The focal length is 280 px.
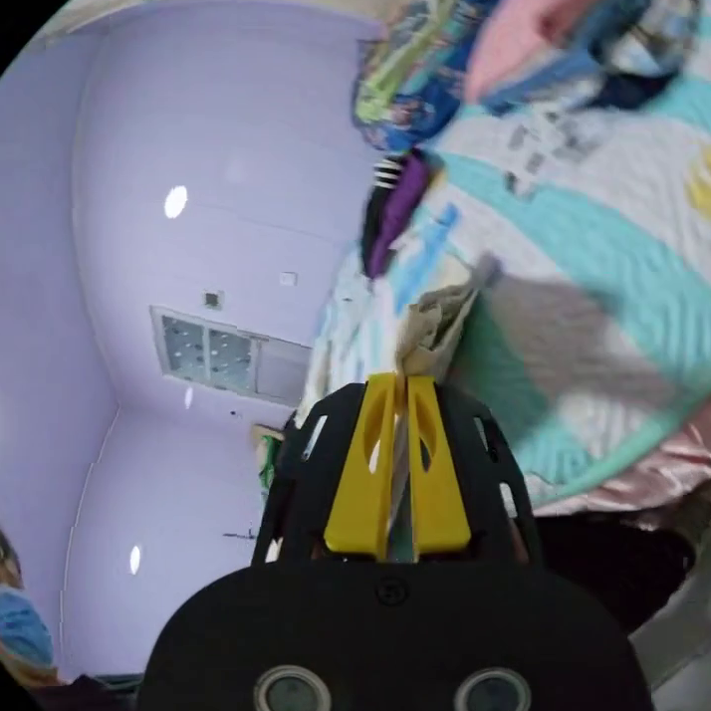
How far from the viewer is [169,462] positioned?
2.787 m

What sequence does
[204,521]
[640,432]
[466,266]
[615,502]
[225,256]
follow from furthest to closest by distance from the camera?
[204,521] → [225,256] → [466,266] → [615,502] → [640,432]

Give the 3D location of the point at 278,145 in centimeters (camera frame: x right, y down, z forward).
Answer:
(-47.6, -118.2, 134.1)

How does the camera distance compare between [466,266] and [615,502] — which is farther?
[466,266]

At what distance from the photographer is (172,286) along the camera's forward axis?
195.3 centimetres

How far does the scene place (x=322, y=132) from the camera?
1.299 metres

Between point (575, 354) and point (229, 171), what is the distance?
1917 millimetres

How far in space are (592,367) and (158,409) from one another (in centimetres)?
401.1

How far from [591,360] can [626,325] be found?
0.117ft

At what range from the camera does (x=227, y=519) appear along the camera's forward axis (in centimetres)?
257.5

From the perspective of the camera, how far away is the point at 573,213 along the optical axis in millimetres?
166

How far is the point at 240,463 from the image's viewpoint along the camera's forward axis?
3.062 metres

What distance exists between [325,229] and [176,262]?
1.132 metres

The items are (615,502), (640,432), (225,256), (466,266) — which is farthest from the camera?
(225,256)

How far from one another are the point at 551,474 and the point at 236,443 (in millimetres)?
3577

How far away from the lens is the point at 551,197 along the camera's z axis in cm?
20.1

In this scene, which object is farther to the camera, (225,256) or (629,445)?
(225,256)

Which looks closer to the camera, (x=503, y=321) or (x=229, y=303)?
(x=503, y=321)

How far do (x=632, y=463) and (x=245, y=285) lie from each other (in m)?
2.164

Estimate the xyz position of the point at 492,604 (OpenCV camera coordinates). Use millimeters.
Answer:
(24, 47, 35)

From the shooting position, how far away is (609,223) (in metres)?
0.130

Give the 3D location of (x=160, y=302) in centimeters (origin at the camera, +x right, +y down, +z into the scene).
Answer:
(-162.4, -45.6, 204.6)

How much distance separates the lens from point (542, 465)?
17.6cm
